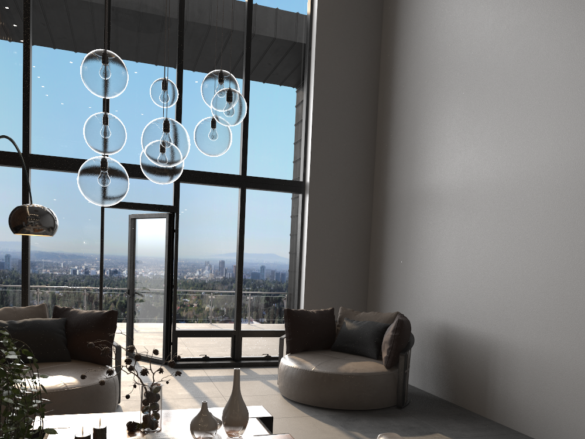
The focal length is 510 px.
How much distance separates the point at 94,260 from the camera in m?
6.34

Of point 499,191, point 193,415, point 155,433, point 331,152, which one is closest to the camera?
point 155,433

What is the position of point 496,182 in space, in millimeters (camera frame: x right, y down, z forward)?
(1912, -340, 4911)

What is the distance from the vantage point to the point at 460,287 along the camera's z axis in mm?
5223

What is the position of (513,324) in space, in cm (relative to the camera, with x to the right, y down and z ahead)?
(197, 92, 445)

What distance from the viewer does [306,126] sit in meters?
7.24

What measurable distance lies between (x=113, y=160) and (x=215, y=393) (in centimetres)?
329

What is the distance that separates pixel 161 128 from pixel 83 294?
4380 millimetres

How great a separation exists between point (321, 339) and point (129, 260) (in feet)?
9.87

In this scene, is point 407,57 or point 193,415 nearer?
point 193,415

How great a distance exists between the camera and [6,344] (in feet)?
2.53

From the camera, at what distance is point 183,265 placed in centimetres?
667

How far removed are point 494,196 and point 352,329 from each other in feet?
6.54

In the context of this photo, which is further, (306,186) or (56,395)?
(306,186)

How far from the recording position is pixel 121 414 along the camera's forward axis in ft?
10.3

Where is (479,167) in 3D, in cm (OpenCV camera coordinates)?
(184, -50, 517)

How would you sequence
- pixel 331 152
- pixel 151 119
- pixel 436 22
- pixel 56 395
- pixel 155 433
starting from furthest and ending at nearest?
1. pixel 331 152
2. pixel 151 119
3. pixel 436 22
4. pixel 56 395
5. pixel 155 433

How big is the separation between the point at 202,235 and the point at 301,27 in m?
3.13

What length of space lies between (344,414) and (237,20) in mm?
5209

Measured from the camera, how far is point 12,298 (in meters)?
6.02

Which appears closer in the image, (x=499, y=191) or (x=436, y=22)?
(x=499, y=191)

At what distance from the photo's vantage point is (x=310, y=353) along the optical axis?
17.9 ft

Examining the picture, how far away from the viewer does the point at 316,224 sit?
701cm
